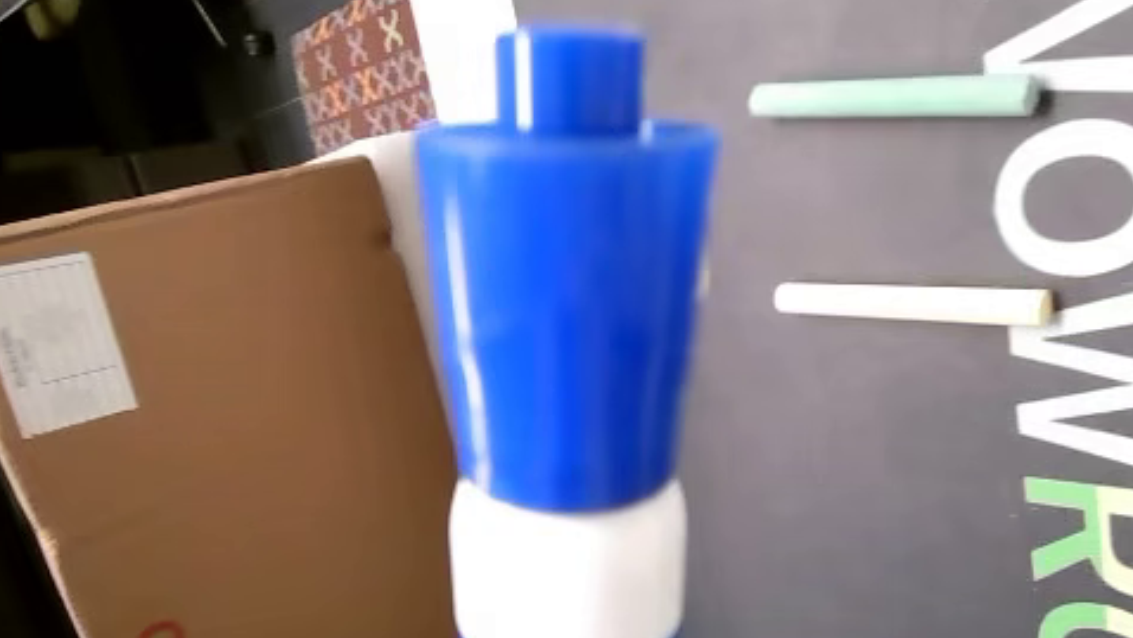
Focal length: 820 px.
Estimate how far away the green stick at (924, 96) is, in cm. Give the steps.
Physical size: about 8.5 cm
Edges: (749, 99), (1041, 95)
Size in pixels = sqrt((1041 - 749)^2 + (99 - 95)^2) = 292 px
Distance from the camera = focal length * physical size / size in pixels = 820 * 8.5 / 292 = 23.9 cm
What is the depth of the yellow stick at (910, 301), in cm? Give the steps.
Physical size: about 8.5 cm
Edges: (773, 295), (1053, 309)
Size in pixels = sqrt((1053 - 773)^2 + (309 - 295)^2) = 280 px
Distance from the camera = focal length * physical size / size in pixels = 820 * 8.5 / 280 = 24.9 cm
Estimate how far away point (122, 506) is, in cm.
42.3
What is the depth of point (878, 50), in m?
0.230
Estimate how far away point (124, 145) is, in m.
2.085
